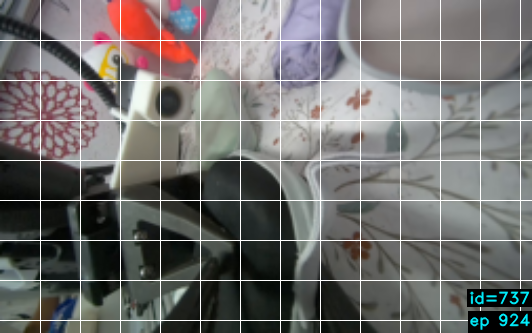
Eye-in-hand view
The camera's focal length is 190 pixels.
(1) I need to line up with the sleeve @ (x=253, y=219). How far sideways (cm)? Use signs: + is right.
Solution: -0.5
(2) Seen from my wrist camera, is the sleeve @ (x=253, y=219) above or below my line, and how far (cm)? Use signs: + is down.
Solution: -2.8
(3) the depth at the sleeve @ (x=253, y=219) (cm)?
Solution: 8.6
